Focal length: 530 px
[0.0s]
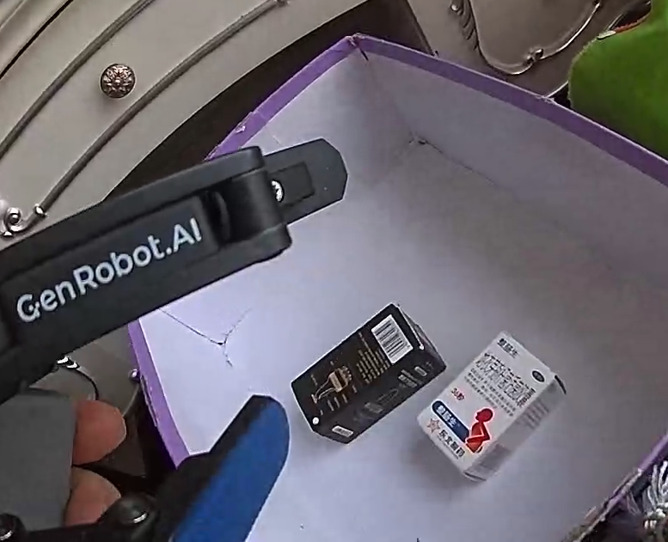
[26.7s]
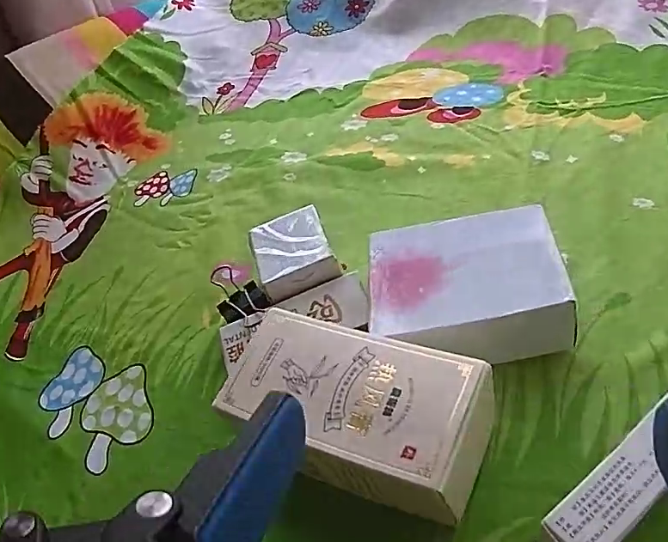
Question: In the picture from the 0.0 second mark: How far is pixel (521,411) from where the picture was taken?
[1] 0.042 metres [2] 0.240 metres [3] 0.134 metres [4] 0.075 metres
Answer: [2] 0.240 metres

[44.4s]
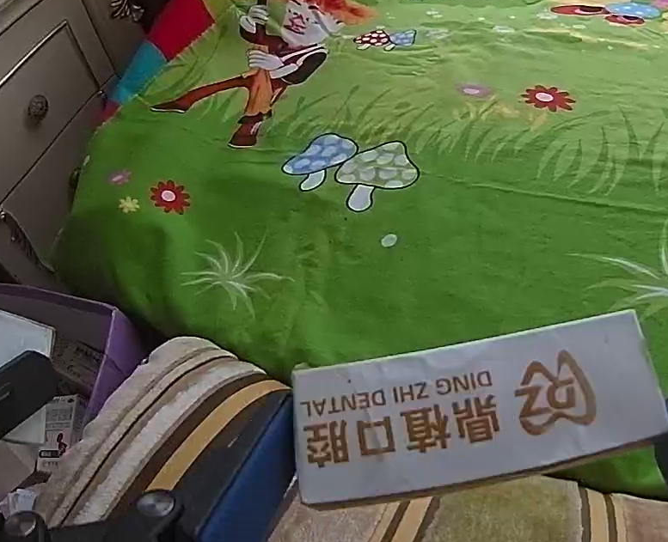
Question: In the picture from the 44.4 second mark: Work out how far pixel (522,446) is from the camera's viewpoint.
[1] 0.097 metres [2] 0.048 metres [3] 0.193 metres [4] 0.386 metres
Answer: [1] 0.097 metres

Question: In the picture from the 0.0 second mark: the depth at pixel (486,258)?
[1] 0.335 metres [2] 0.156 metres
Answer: [1] 0.335 metres

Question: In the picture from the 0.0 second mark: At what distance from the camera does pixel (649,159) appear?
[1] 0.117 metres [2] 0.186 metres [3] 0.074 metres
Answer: [2] 0.186 metres

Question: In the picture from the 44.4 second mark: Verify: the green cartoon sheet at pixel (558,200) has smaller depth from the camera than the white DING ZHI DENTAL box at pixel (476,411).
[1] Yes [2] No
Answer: [2] No

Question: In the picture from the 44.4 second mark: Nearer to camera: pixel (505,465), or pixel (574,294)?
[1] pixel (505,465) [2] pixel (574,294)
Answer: [1] pixel (505,465)

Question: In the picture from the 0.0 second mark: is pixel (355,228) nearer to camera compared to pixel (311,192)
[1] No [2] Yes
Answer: [1] No

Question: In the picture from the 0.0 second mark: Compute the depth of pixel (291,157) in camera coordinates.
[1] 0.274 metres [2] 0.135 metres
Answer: [2] 0.135 metres

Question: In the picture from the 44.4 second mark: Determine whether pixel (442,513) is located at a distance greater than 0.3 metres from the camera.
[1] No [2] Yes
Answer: [1] No

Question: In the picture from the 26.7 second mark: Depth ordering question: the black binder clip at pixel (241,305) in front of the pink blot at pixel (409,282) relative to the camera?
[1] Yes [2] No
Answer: [2] No

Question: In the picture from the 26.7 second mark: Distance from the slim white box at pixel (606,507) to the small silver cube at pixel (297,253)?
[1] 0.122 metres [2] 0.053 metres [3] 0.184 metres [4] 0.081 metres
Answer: [3] 0.184 metres

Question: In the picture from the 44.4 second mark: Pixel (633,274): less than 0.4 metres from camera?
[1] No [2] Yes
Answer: [2] Yes

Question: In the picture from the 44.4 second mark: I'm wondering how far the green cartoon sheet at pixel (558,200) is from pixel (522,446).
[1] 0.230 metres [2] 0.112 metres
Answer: [1] 0.230 metres

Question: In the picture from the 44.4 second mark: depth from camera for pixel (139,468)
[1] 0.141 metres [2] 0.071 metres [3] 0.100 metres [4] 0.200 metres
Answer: [4] 0.200 metres

